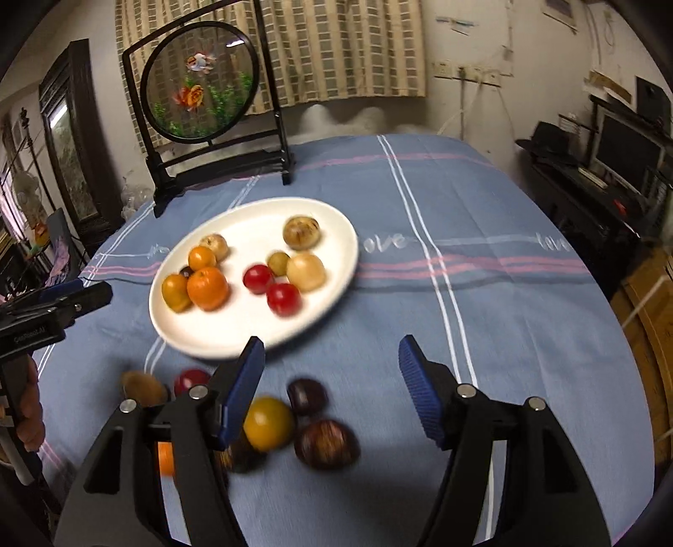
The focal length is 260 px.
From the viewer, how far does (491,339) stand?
0.19m

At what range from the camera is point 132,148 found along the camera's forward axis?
1.06 meters

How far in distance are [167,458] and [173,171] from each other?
4.879ft

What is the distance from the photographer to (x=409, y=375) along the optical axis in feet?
0.34

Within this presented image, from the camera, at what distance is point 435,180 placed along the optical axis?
0.40 metres

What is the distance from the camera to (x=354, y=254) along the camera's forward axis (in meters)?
0.25

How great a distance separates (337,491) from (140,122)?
0.75 m

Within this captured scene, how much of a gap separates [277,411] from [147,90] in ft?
2.24

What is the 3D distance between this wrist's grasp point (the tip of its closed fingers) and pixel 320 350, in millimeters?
90

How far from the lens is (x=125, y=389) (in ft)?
0.51

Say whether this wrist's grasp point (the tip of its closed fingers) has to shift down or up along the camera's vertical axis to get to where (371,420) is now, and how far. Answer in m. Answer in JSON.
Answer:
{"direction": "down", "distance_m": 0.070}

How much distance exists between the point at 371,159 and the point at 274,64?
70.6 centimetres

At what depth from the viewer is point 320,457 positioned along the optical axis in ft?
0.45

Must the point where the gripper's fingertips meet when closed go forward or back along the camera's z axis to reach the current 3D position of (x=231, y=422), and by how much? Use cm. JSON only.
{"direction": "back", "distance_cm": 6.0}

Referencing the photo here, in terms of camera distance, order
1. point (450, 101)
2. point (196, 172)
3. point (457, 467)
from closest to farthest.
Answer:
1. point (457, 467)
2. point (196, 172)
3. point (450, 101)

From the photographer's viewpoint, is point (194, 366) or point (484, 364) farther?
point (194, 366)

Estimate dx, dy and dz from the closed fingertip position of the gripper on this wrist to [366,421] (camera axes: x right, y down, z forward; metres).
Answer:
(0.024, 0.070, 0.037)

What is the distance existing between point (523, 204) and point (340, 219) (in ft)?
1.01

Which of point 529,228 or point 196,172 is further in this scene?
point 196,172

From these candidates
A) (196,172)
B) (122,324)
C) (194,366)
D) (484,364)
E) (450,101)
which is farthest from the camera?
(450,101)

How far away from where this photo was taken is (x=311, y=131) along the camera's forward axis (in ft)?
3.42

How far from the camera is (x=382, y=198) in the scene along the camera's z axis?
0.38 m

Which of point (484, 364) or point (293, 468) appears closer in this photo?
point (293, 468)

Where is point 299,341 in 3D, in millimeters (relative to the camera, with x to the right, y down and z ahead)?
(-29, 59, 222)

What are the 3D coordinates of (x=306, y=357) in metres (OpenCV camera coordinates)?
(-0.023, 0.070, 0.211)

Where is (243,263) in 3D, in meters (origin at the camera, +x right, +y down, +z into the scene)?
(-0.113, -0.015, 0.314)

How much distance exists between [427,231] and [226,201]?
388 mm
